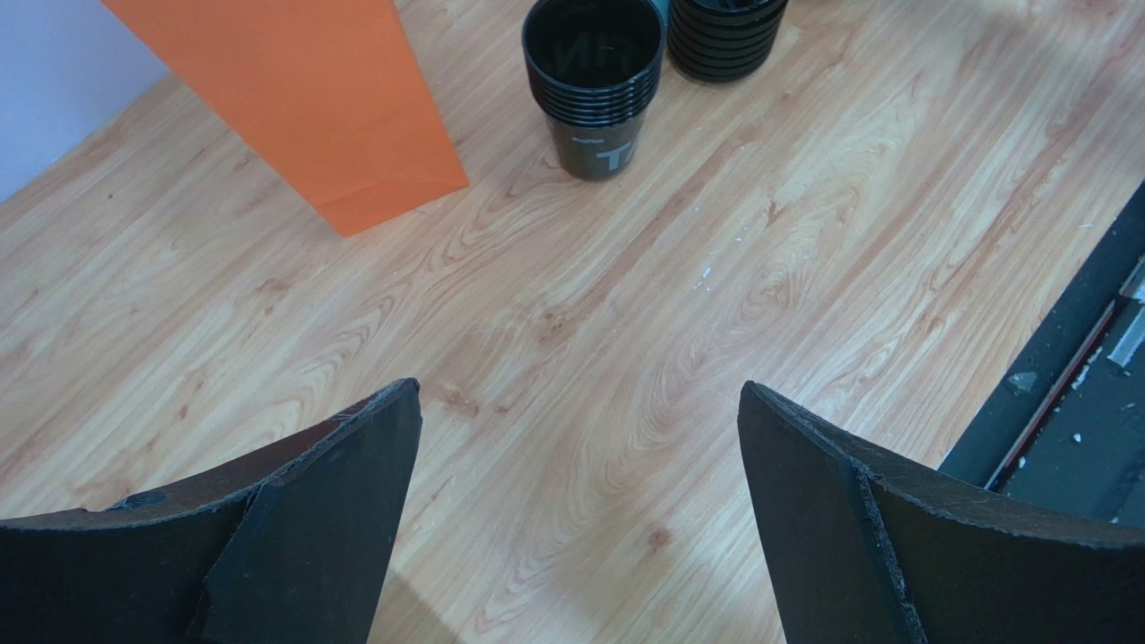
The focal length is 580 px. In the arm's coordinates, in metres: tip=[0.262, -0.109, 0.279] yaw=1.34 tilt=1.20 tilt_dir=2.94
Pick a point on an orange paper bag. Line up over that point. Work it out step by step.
Orange paper bag: at (300, 65)
Spot straight below the gripper: (608, 479)
Offset right in the image ~ -0.162 m
Offset up in the image ~ 0.202 m
Image right, in the arm's axes = (cos(yaw), sin(yaw)) = (cos(1.34), sin(1.34)) = (0.229, 0.973)
Image up, in the arm's axes = (-sin(yaw), cos(yaw)) = (-0.973, 0.229)
Move = offset right * image right + offset up * image up = -0.162 * (0.229, 0.973) + 0.202 * (-0.973, 0.229) = (-0.234, -0.111) m
Goal = tip + move = (0.262, -0.109) + (-0.234, -0.111) = (0.028, -0.220) m
Distance to move = sqrt((-0.234)**2 + (-0.111)**2) = 0.259 m
Already lined up (within 0.02 m)? 0.259 >= 0.02, so no
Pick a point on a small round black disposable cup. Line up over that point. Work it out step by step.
Small round black disposable cup: at (594, 41)
Spot straight below the gripper: (608, 479)
Offset right in the image ~ -0.006 m
Offset up in the image ~ 0.294 m
Image right, in the arm's axes = (cos(yaw), sin(yaw)) = (cos(1.34), sin(1.34)) = (0.229, 0.973)
Image up, in the arm's axes = (-sin(yaw), cos(yaw)) = (-0.973, 0.229)
Move = offset right * image right + offset up * image up = -0.006 * (0.229, 0.973) + 0.294 * (-0.973, 0.229) = (-0.287, 0.061) m
Goal = tip + move = (0.262, -0.109) + (-0.287, 0.061) = (-0.025, -0.048) m
Distance to move = sqrt((-0.287)**2 + 0.061**2) = 0.293 m
Already lined up (within 0.02 m)? 0.293 >= 0.02, so no
